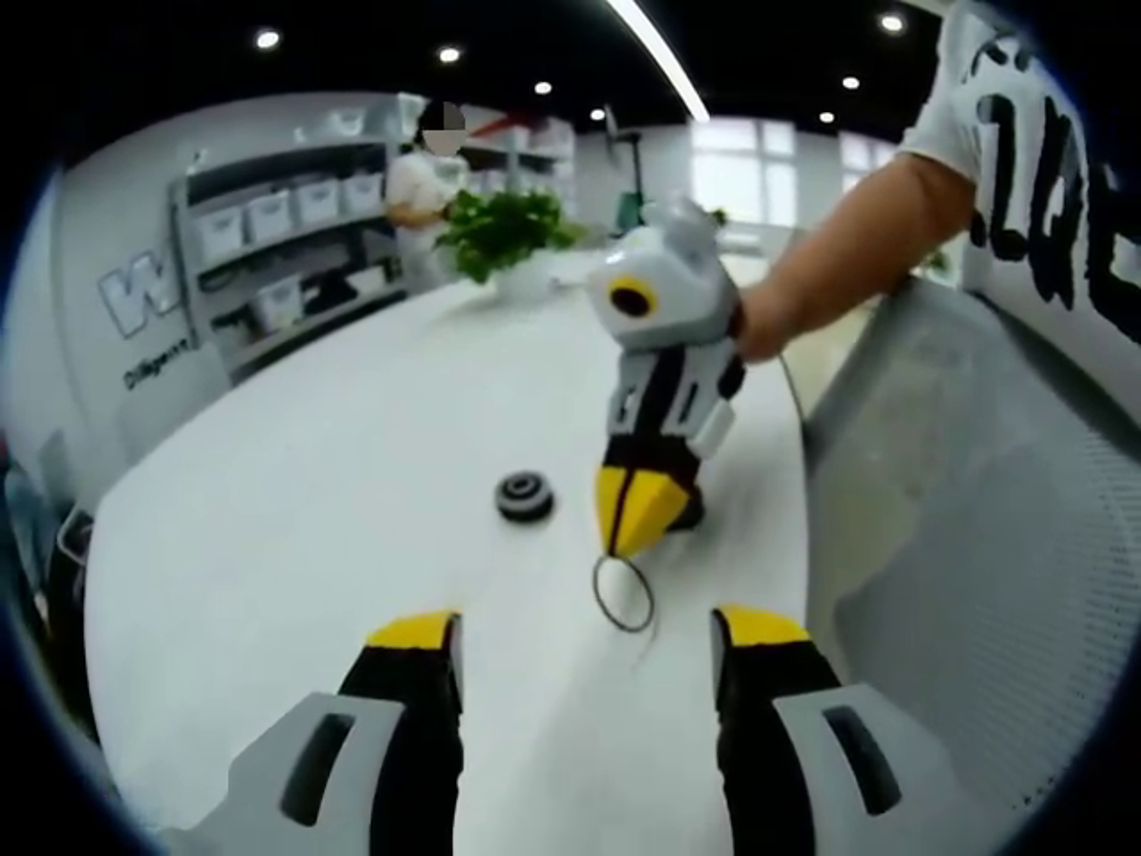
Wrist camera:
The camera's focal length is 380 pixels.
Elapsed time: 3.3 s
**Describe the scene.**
A gripper with yellow-tipped jaws reaches over a white table, where a person's arm holds a second, similar gripper pinching a thin dark ring. A small round black and grey object sits on the table nearby. Behind are a leafy green plant, a person in light clothing and shelves of white bins.

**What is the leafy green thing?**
A potted plant

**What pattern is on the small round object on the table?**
It has concentric black and grey rings.

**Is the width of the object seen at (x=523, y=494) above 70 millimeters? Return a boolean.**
false

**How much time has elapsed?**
3.3 seconds have elapsed.

